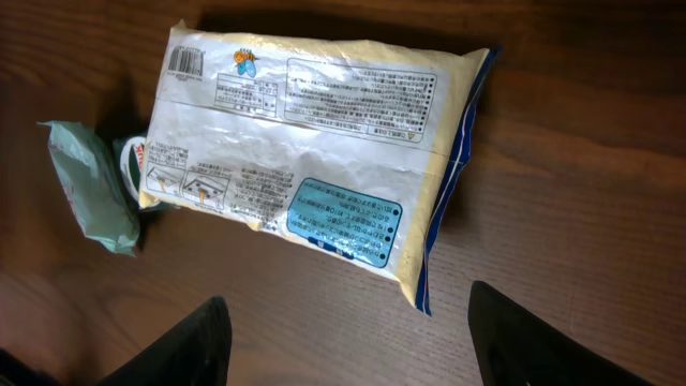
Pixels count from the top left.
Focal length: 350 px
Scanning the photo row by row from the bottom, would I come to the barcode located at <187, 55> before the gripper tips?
No.
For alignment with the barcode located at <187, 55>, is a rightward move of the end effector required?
no
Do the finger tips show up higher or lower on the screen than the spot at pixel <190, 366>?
In the photo, the finger tips appear higher than the spot at pixel <190, 366>.
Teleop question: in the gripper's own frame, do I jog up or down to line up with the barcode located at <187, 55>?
The gripper should go up.
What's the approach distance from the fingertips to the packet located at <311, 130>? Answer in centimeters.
Looks like 11.3 cm.
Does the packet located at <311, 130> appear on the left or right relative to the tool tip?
left
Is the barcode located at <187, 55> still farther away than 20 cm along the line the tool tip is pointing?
no
